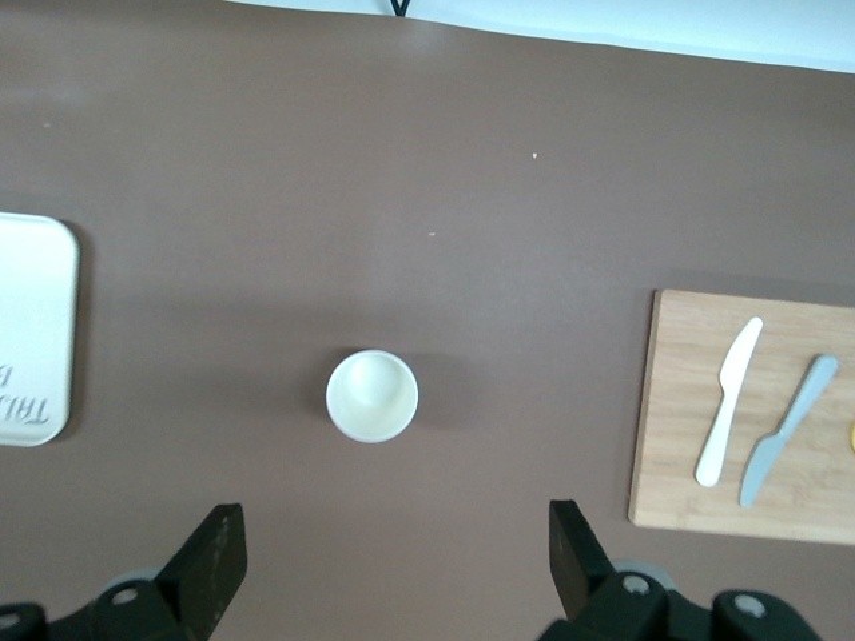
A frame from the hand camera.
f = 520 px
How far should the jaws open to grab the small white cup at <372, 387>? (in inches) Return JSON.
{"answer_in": 3}

